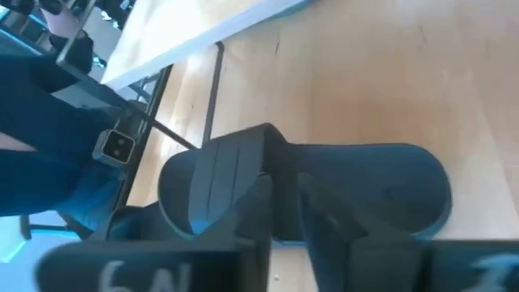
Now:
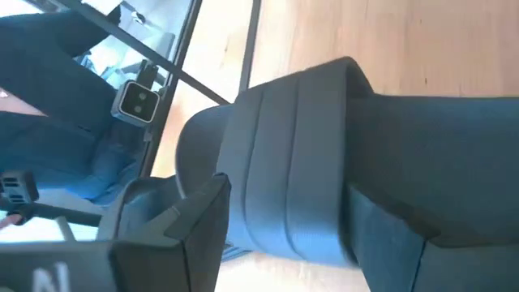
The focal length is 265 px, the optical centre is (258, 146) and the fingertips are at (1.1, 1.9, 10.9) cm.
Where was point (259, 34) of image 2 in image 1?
[218, 97]
